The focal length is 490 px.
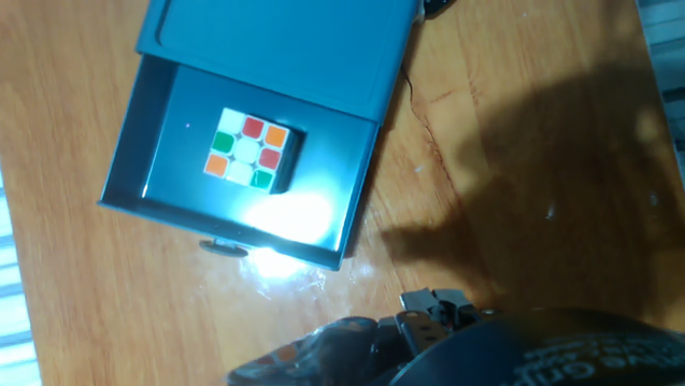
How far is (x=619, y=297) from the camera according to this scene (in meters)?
0.430

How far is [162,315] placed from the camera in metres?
0.442

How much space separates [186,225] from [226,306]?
9.5 centimetres

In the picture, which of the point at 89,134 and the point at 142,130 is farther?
the point at 89,134

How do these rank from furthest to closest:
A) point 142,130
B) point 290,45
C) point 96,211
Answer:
point 96,211 > point 142,130 > point 290,45

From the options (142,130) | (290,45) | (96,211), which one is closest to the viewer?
(290,45)

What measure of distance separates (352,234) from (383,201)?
0.042 metres

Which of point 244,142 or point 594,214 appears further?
point 594,214

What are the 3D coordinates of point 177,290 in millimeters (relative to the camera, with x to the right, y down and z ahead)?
(-149, 88, 442)

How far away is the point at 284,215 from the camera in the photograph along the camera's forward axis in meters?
0.441

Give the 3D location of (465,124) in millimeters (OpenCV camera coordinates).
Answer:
(112, -63, 443)

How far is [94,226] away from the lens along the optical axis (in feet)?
1.469

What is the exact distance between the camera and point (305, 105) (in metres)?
0.441

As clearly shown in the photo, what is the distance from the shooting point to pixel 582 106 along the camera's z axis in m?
0.441

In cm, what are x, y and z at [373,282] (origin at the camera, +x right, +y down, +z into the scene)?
(2.8, 8.1, 43.8)

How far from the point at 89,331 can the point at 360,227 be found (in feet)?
0.859

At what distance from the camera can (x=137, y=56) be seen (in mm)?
455

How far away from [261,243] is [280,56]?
0.485 ft

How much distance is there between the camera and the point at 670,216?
1.420 ft

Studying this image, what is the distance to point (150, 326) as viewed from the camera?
1.449 ft

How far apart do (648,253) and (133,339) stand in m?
0.467

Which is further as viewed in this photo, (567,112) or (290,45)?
(567,112)

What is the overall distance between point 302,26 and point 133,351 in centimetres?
31.9
